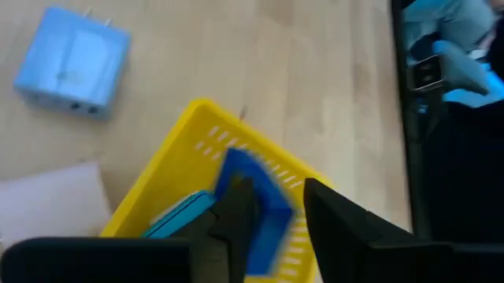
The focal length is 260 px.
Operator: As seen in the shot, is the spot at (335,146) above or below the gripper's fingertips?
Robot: above
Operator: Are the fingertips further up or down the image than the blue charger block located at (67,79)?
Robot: down
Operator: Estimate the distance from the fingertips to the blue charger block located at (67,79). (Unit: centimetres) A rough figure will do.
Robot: 13 cm
